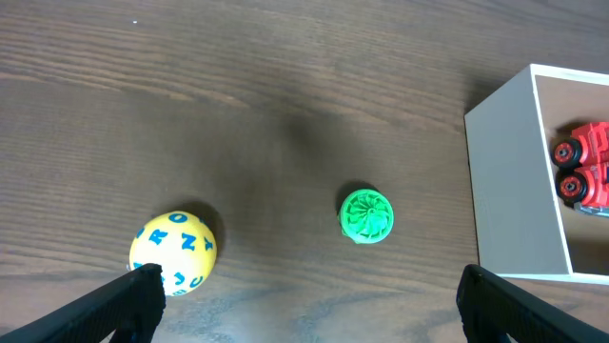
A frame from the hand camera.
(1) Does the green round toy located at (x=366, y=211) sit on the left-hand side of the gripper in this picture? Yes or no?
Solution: no
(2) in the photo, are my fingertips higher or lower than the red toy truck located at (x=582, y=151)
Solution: lower
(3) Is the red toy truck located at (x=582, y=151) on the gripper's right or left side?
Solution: right
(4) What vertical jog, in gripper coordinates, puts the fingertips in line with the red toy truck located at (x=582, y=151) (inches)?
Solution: down: 2.2 inches
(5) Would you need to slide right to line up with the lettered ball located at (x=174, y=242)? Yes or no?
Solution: no
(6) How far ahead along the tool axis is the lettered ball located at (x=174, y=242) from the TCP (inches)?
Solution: 4.5 inches
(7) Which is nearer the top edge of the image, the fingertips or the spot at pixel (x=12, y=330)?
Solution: the fingertips
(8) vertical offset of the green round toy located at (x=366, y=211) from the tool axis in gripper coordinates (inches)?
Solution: down: 3.6 inches
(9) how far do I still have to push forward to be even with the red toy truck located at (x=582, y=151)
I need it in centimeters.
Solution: 24.7 centimeters
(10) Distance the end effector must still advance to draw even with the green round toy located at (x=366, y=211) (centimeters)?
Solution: 17.7 centimeters
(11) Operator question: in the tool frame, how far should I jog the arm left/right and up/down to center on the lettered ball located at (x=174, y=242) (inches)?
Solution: left: 3.9 inches, then down: 3.0 inches
